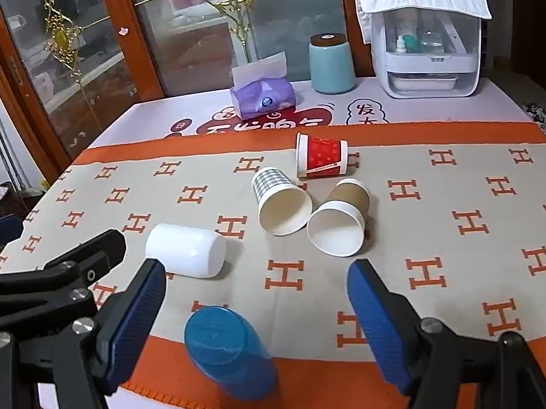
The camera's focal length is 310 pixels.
If a point cloud filter discards everything beyond a cutoff distance, which of the white cup located at (186, 251) or the blue cup located at (223, 345) could survive while the other is cut?
the blue cup
Which vertical edge of the frame is not the closest one to the white cup located at (186, 251), left or right?
right
If the rule is 'grab the white cup located at (186, 251) unless it is closer to the camera than the blue cup located at (223, 345)', should the white cup located at (186, 251) be grabbed?
yes
Which of the white cup located at (186, 251) or the blue cup located at (223, 345) would a wiper moving downward from the image's top border reach sooner?
the white cup
Cropping slivers off the image's lower edge, which object is lost sooner, the blue cup located at (223, 345) or the white cup located at (186, 251)?
the blue cup
